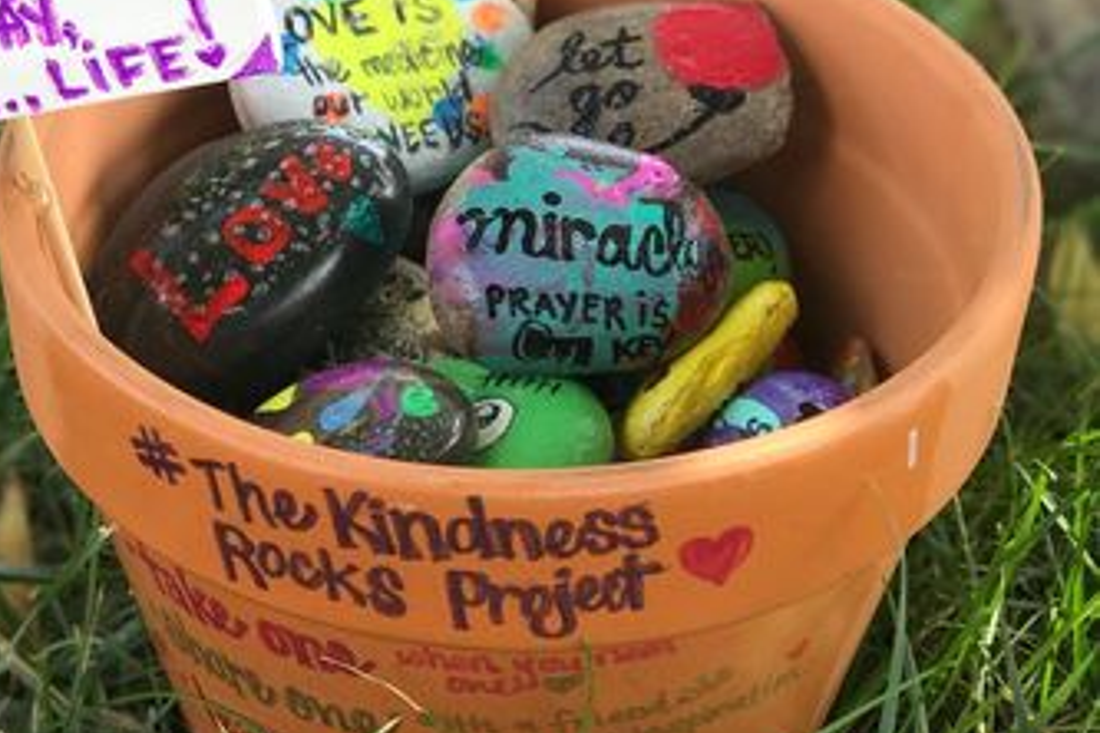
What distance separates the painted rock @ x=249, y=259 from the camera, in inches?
29.6 inches
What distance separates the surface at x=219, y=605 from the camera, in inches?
28.4 inches
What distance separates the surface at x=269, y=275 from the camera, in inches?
29.6 inches
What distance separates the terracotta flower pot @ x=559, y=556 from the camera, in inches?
26.8 inches
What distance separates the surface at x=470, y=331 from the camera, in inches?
29.9 inches
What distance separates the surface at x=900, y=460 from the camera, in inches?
27.5 inches
